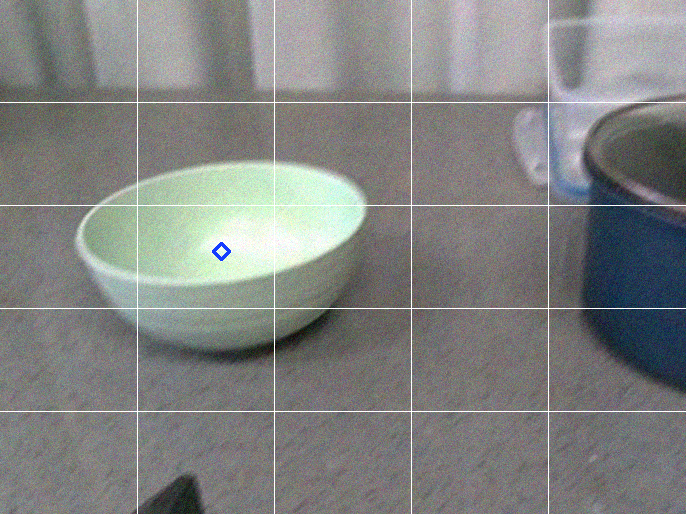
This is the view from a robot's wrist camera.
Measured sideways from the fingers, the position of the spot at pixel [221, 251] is 6 inches left.
